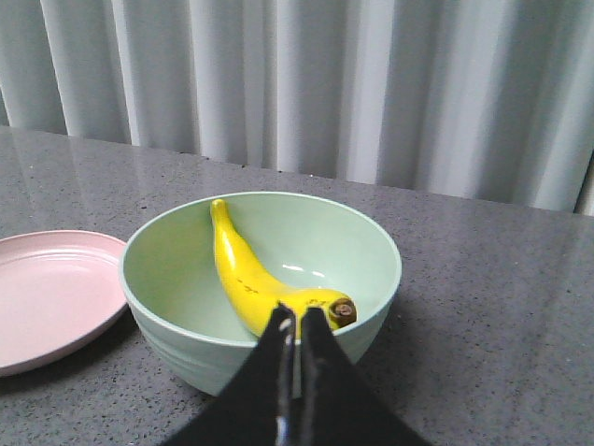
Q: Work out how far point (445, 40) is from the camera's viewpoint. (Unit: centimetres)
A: 57.4 centimetres.
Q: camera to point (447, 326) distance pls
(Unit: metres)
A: Around 0.403 metres.
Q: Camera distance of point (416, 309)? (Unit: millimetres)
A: About 423 millimetres from the camera.
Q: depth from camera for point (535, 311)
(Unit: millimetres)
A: The camera is 422 millimetres from point (535, 311).
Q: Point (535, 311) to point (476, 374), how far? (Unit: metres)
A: 0.110 metres or so.
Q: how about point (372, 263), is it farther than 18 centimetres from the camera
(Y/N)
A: Y
